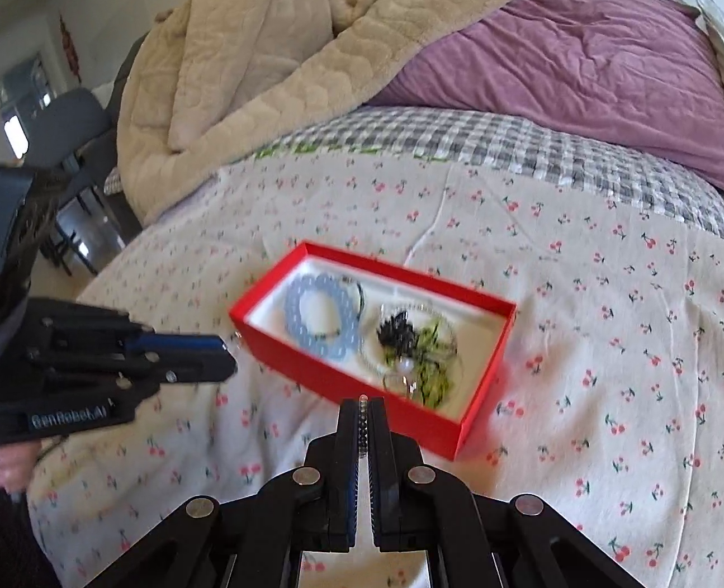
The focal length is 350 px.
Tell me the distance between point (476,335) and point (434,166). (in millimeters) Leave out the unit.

239

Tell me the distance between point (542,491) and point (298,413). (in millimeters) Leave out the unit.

168

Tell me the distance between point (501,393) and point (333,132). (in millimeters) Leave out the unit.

456

